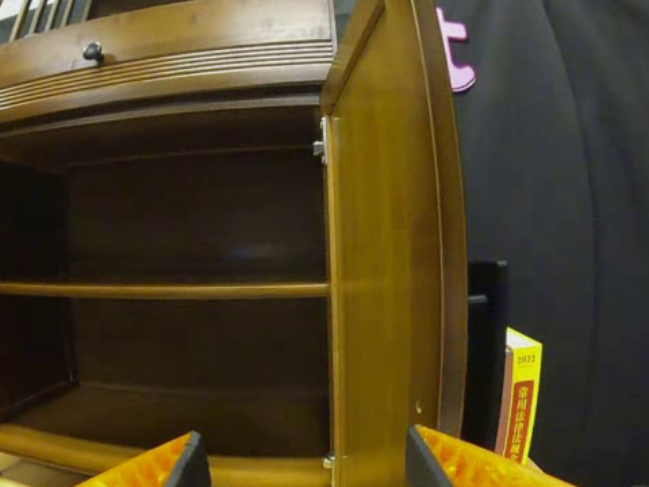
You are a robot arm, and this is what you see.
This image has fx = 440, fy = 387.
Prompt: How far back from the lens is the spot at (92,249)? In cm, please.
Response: 77.6 cm.

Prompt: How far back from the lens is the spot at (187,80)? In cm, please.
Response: 44.5 cm.

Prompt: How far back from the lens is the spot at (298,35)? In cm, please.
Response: 45.1 cm.

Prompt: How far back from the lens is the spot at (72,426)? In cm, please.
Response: 56.1 cm.

